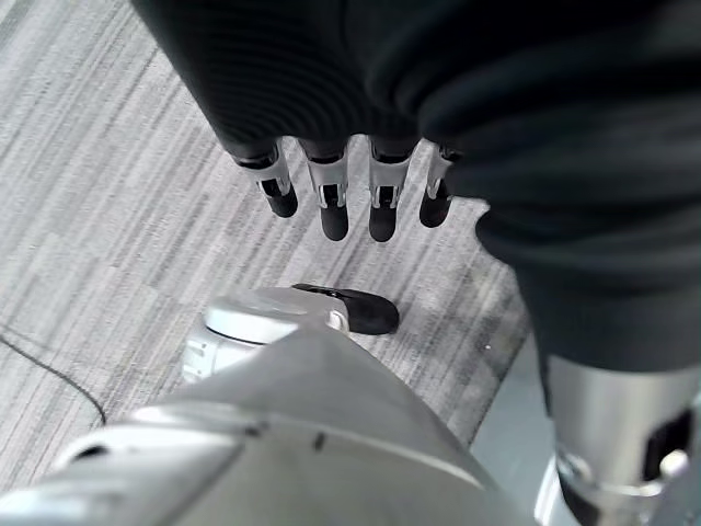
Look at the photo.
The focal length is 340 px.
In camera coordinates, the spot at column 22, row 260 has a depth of 58.4 cm.
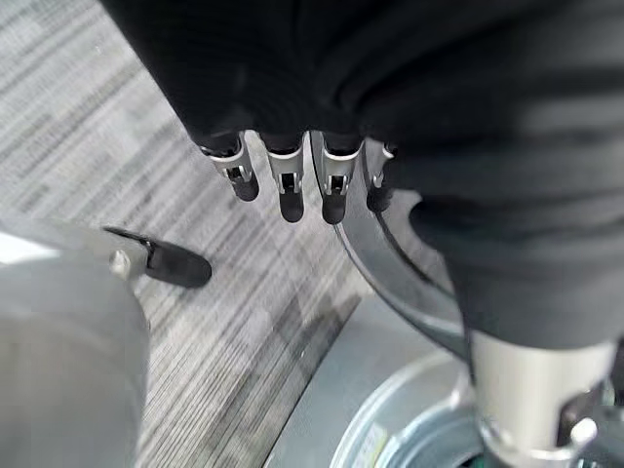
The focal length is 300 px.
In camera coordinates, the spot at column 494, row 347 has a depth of 7.2 cm.
